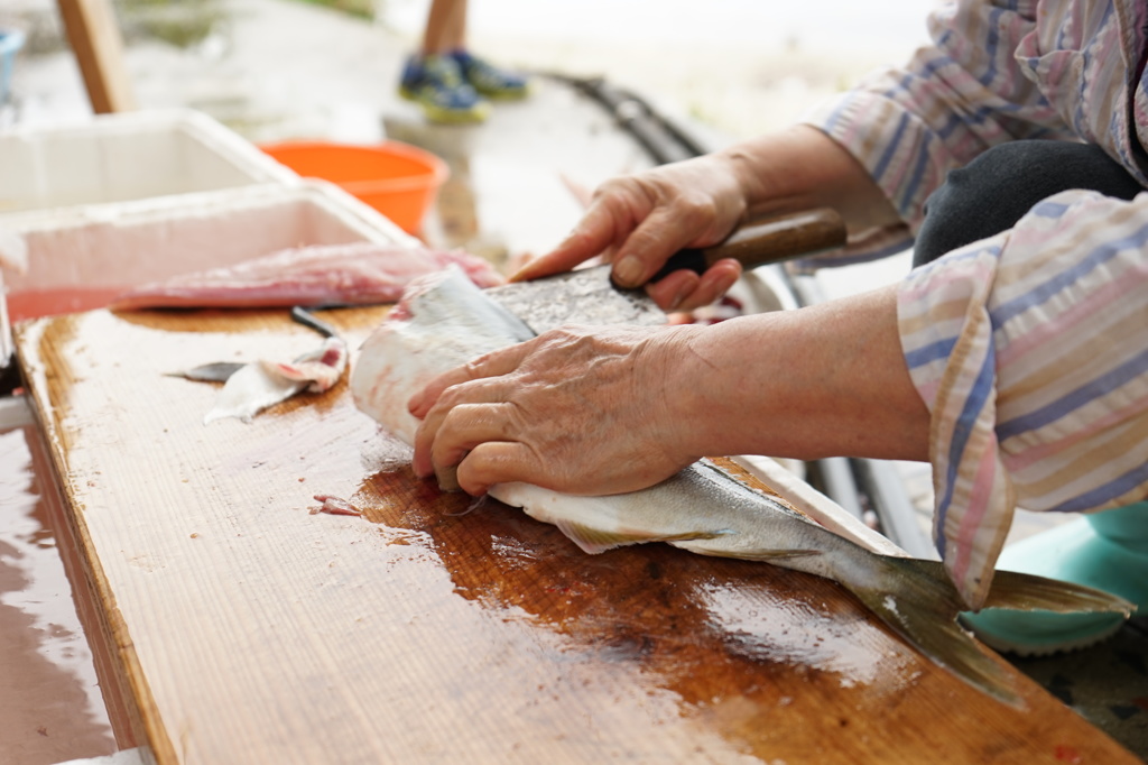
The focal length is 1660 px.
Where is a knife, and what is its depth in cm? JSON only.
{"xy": [637, 304], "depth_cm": 111.2}
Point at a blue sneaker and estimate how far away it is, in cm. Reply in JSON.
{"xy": [442, 90], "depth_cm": 305.0}
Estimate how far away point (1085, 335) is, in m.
0.801
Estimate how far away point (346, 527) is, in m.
0.942
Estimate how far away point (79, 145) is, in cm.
170.2
